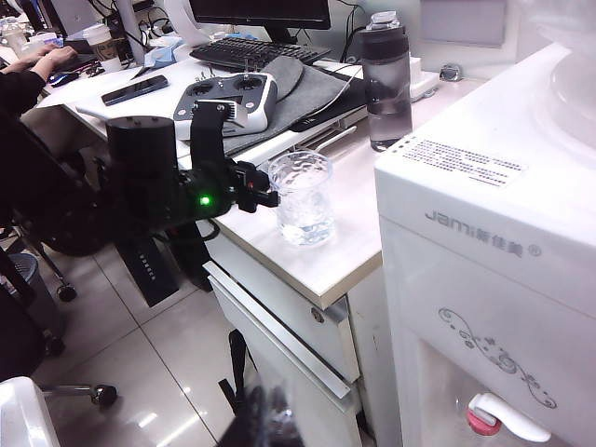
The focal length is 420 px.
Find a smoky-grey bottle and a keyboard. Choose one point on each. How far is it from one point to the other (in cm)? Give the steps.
Smoky-grey bottle: pixel (384, 39), depth: about 60.1 cm
Keyboard: pixel (230, 51), depth: about 108.5 cm
Gap across the image: about 34.9 cm
Depth gap = 108.5 - 60.1 = 48.4 cm
Total distance = sqrt(gap across the image^2 + depth gap^2) = sqrt(34.9^2 + 48.4^2) = 59.7 cm
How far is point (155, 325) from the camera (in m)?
1.554
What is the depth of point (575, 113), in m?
0.242
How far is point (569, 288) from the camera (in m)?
0.208
